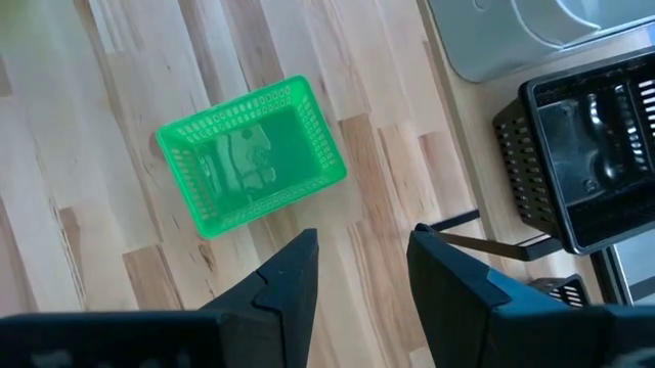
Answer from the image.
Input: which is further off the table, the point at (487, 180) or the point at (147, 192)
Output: the point at (487, 180)
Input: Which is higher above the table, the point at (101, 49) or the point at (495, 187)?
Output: the point at (495, 187)
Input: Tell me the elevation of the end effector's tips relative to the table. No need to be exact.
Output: around 278 millimeters
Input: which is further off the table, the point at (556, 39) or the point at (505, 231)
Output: the point at (556, 39)
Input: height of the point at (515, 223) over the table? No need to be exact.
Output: around 152 millimeters
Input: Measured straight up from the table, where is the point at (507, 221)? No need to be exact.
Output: around 152 millimeters
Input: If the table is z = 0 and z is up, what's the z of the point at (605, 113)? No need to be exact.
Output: around 162 millimeters
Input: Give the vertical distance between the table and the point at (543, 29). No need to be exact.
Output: around 238 millimeters
